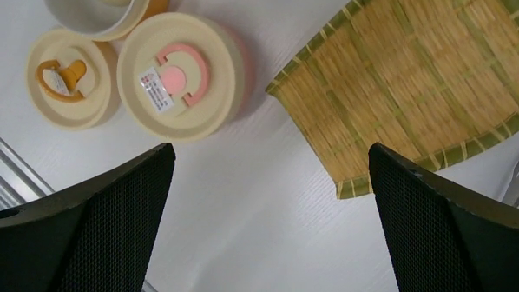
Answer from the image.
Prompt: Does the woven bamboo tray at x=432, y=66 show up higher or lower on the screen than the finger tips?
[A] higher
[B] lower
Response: [A]

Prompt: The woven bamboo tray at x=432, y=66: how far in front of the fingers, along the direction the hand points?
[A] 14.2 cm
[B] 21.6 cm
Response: [A]

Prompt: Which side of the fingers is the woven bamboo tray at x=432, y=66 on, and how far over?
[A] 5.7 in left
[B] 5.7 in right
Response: [B]

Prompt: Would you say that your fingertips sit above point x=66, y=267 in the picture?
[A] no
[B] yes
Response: [B]

